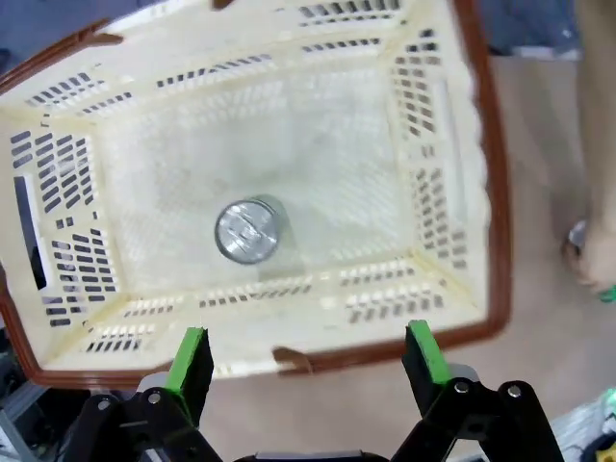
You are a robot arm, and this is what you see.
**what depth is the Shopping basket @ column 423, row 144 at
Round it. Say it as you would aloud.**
Twenty-nine centimetres.

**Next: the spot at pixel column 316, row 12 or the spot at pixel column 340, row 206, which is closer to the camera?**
The spot at pixel column 316, row 12.

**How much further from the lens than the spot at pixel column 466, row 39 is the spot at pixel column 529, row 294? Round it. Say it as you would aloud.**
Twenty-four centimetres.

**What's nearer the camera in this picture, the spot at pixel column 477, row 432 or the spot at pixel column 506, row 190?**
The spot at pixel column 477, row 432.

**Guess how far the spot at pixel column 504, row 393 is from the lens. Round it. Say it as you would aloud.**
Nine centimetres.

